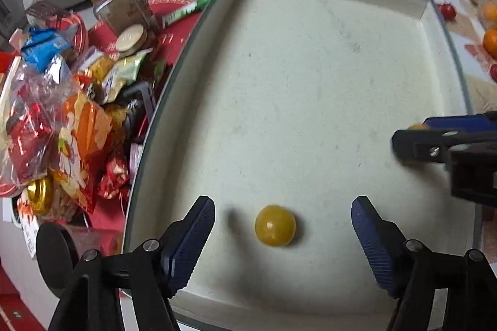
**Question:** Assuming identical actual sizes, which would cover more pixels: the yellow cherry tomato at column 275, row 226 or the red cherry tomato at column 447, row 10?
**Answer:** The yellow cherry tomato

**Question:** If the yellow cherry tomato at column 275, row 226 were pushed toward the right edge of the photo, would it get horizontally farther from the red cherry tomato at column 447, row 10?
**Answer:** No

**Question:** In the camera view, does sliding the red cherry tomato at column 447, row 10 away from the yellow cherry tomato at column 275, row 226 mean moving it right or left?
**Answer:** Right

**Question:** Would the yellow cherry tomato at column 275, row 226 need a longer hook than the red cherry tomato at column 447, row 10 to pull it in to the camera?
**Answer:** No

